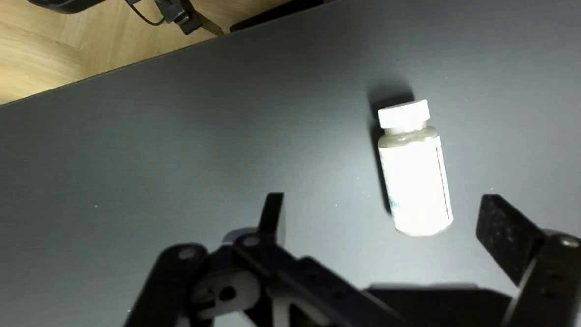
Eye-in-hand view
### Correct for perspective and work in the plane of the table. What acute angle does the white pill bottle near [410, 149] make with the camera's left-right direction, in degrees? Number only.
75

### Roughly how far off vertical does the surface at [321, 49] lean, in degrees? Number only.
90

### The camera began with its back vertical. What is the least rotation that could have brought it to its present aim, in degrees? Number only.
79

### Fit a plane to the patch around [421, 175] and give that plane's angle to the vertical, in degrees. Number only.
89

